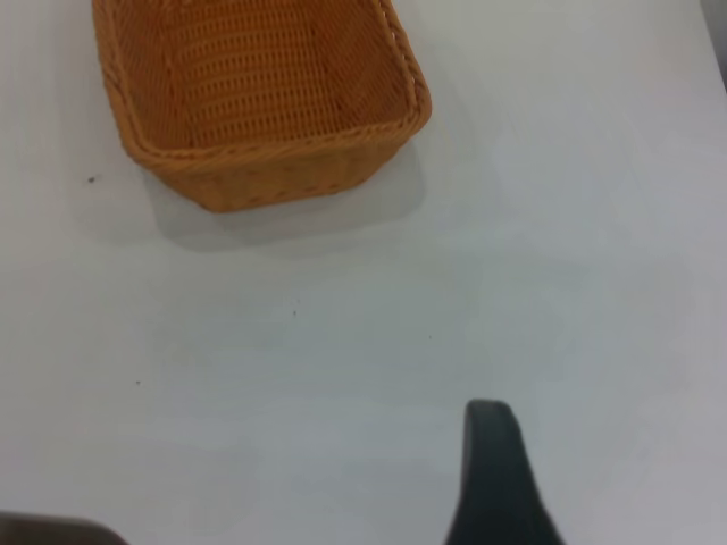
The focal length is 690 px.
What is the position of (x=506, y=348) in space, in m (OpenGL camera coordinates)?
(0.100, -0.048, -0.468)

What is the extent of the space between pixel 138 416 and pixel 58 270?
124mm

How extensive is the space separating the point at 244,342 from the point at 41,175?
20.5cm

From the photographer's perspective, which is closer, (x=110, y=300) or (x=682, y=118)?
(x=110, y=300)

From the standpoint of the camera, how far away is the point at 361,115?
1.725 ft

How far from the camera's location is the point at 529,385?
0.455 m

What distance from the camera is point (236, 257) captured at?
0.493m

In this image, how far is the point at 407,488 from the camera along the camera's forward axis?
0.417 meters

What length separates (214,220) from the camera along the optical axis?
508 mm

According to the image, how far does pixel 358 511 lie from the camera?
16.10 inches

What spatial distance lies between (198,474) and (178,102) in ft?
0.905

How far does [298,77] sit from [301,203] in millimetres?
114

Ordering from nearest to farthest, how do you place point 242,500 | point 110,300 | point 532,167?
point 242,500, point 110,300, point 532,167

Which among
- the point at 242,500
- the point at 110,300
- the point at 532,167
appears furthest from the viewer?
the point at 532,167

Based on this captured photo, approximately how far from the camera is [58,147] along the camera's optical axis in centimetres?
52.7

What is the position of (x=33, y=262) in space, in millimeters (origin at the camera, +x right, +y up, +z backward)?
(-224, 10, -481)

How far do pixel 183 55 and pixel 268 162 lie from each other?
19.5 centimetres

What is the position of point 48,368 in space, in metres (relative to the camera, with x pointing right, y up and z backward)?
(-0.197, -0.058, -0.443)

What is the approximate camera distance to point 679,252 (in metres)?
0.515

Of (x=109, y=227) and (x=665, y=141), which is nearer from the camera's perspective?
(x=109, y=227)

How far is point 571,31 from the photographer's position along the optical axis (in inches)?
24.93

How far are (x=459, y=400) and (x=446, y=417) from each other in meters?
0.015
